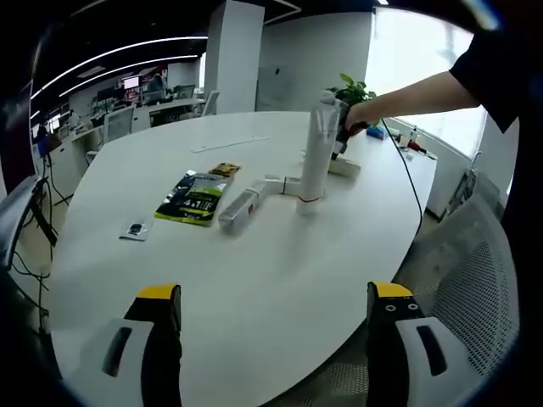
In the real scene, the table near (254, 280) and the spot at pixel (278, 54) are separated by 386cm, point to point.
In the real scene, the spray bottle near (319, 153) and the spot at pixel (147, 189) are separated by 37cm, point to point.
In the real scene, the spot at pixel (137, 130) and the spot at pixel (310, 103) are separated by 264cm, point to point.
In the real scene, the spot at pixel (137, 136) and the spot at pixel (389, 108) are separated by 104cm, point to point.
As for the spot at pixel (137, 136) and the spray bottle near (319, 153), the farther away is the spot at pixel (137, 136).
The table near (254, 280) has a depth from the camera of 21cm.
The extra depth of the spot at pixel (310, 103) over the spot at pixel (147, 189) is 232cm.
